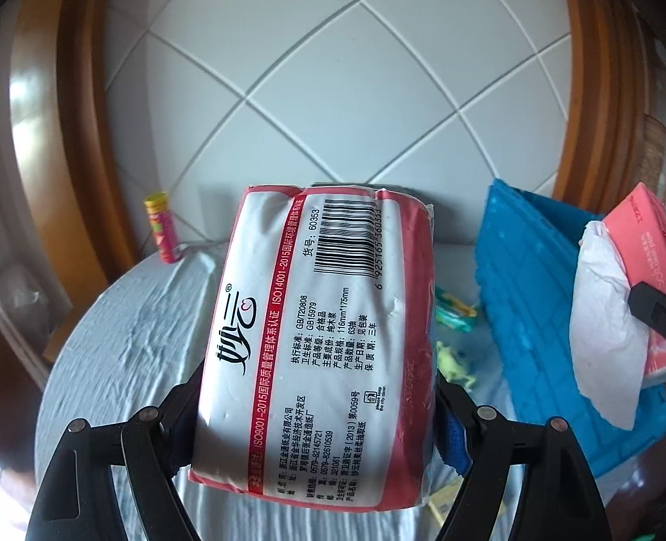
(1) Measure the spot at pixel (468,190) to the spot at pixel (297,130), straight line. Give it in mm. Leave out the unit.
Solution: 555
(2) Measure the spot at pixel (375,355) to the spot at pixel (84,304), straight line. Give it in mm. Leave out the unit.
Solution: 1192
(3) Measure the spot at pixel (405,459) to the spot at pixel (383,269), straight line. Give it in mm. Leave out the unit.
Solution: 60
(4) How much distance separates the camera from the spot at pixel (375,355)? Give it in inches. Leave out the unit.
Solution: 3.0
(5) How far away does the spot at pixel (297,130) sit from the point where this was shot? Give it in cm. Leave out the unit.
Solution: 67.2
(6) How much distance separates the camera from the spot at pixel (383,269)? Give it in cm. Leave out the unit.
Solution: 8.7
